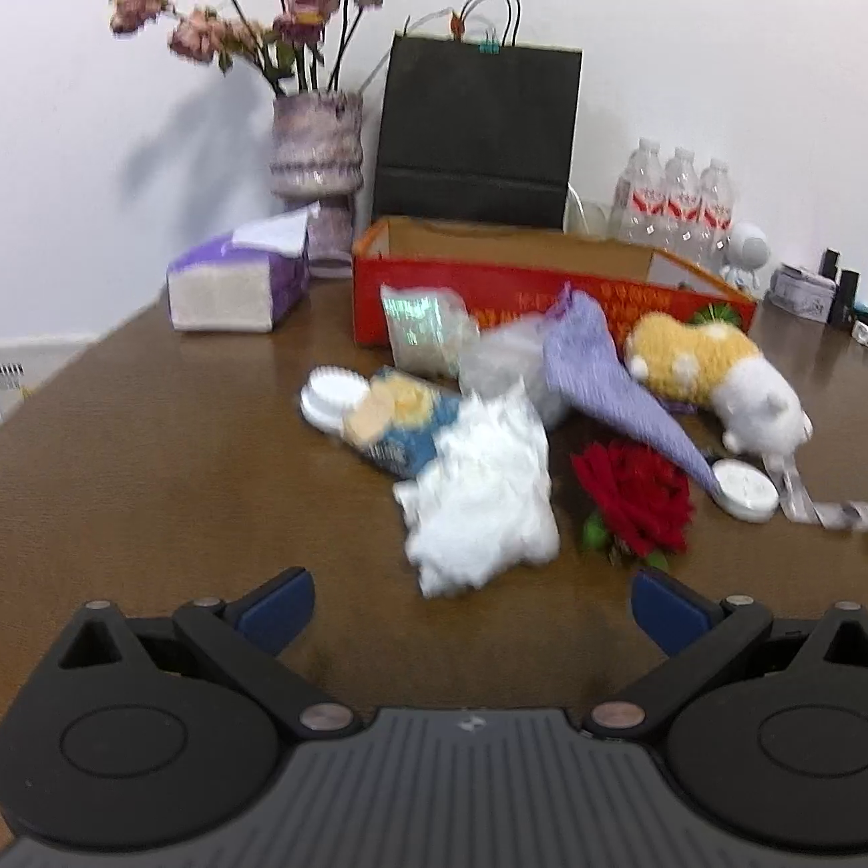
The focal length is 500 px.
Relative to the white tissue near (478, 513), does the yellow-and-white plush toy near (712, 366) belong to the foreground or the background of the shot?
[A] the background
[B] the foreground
[A]
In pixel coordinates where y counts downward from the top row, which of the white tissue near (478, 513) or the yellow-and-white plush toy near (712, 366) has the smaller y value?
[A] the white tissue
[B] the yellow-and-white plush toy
[B]
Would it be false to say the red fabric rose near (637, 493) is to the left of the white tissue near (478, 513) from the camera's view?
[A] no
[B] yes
[B]
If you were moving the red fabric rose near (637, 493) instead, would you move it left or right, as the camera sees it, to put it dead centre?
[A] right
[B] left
[B]
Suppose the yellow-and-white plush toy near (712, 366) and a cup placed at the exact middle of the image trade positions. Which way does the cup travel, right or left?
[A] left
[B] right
[B]
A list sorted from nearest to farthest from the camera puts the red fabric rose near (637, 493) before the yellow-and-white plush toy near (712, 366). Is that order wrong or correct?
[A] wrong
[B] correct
[B]
